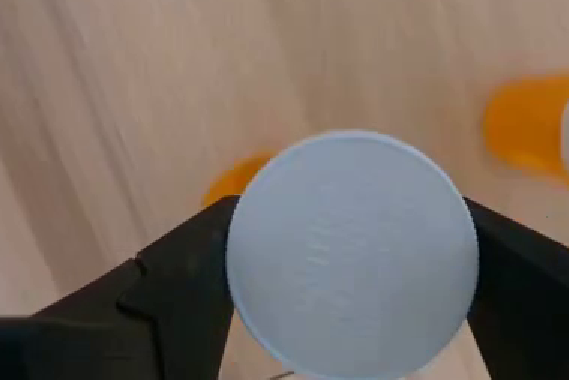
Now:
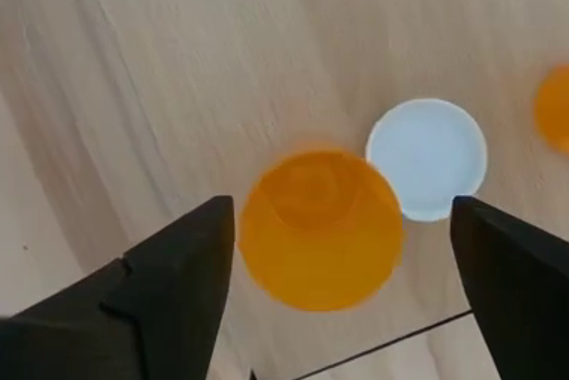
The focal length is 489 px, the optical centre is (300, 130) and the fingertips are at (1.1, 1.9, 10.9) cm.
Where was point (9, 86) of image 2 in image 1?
out of view
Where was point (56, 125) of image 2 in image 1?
[28, 129]
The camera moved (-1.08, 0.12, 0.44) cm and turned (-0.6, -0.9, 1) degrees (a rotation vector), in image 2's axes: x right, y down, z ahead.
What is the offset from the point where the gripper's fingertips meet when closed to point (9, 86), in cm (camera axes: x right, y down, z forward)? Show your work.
In image 1: out of view, so can't triangulate
Estimated depth ≈ 22.9 cm
Right of the camera ≈ -13.8 cm
Down from the camera ≈ -2.1 cm
Offset = (right, down, depth) - fingertips = (-13.8, -2.1, 22.9) - (1.1, 1.9, 10.9) = (-14.9, -4.0, 12.0) cm
Would closing now pinch that exact spot? no
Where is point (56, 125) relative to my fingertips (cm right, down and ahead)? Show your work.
In image 1: (28, 129)
Lens distortion: small
Corrected for the turn = (28, 129) rotated by (0.6, 0.9, -1) degrees = (38, 129)
Disparity in x = 38 - 56 = -18 px
Pixels from centre = 38 - 300 = -262 px
Depth = (focal length · move right - pixels from centre · move ahead) / disparity = (489 · (-1.08) - (-262) · 0.44) / (-18) = (-528.12 - (-115.28)) / (-18) = -412.84 / (-18) = 22.9 cm
Right of the camera = (x - centre x) · depth / focal length = (56 - 300) · 22.9 / 489 = -11.4 cm
Down from the camera = (y - centre y) · depth / focal length = (125 - 130) · 22.9 / 489 = -0.2 cm
Offset = (right, down, depth) - fingertips = (-11.4, -0.2, 22.9) - (1.1, 1.9, 10.9) = (-12.5, -2.1, 12.0) cm
Would closing now pinch that exact spot? no
